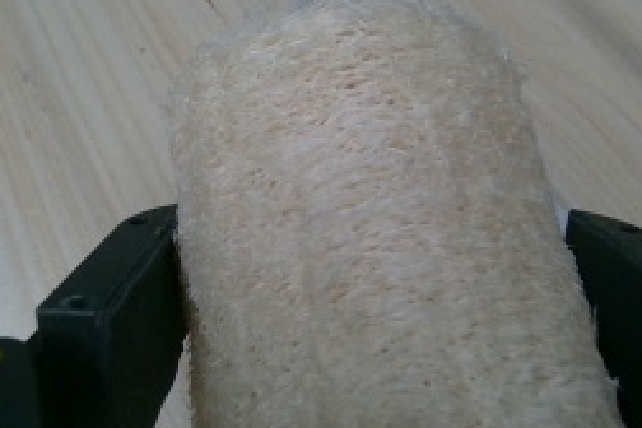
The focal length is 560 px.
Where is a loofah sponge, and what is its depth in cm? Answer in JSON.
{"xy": [368, 266], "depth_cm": 6.8}
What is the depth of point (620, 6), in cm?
17.8
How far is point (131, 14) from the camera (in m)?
0.173
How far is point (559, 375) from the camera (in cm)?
6.7
